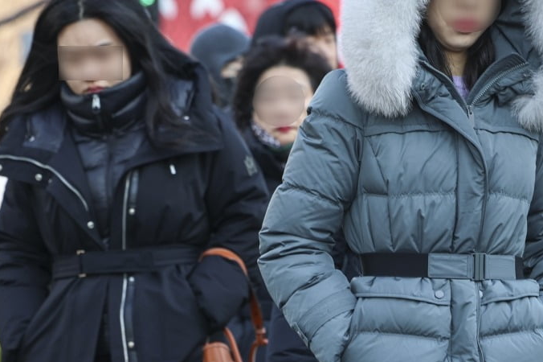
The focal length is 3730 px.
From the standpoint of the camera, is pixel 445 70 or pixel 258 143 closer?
pixel 445 70

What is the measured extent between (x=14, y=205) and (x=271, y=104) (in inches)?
87.9

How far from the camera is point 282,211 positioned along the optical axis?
8.57 meters

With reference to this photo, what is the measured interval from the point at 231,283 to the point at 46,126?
0.75 metres

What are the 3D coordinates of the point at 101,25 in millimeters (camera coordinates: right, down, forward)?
(-498, -456, 10949)

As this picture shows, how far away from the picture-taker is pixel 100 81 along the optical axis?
1088 centimetres

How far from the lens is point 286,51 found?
13.2 m

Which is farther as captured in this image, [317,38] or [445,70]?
[317,38]

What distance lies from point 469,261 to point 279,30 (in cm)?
629

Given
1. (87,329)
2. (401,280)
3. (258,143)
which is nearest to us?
(401,280)

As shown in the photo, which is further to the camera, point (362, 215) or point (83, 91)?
point (83, 91)

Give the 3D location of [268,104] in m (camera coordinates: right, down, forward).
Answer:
(-0.01, -0.27, 13.08)

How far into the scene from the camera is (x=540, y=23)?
8815 millimetres

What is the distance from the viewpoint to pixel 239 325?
1256cm

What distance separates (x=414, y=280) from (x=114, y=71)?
2812 mm

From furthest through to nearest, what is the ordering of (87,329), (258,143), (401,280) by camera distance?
(258,143) → (87,329) → (401,280)

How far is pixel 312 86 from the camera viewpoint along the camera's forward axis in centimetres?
1327

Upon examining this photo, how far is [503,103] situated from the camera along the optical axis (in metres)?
8.67

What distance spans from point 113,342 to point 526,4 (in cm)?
206

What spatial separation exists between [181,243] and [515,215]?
2508mm

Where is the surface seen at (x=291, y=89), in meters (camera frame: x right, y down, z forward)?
(0.07, -0.32, 13.13)

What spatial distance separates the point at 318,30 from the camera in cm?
1448

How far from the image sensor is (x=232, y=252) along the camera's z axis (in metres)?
10.9
